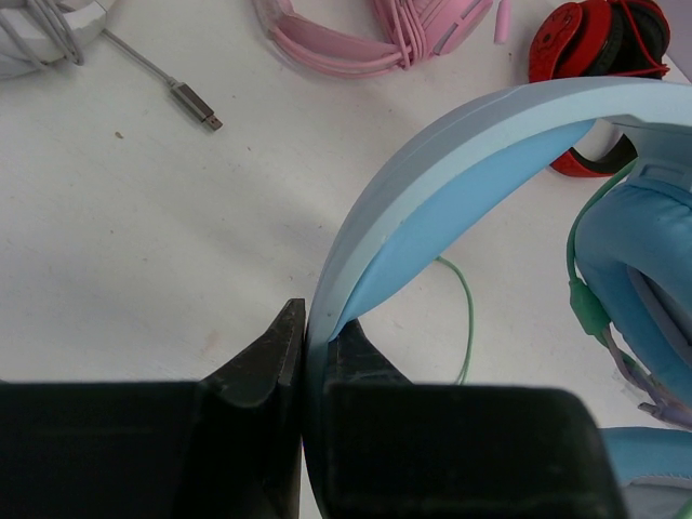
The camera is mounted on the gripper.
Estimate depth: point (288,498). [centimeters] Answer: About 8.3 centimeters from the camera.
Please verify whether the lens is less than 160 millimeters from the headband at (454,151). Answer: yes
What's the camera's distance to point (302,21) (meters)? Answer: The depth is 0.346 meters.
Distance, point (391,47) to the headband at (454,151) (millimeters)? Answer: It comes to 309 millimeters.
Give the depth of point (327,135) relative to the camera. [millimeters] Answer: Point (327,135) sits about 402 millimeters away.
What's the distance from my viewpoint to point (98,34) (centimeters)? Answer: Point (98,34) sits about 34.2 centimeters away.
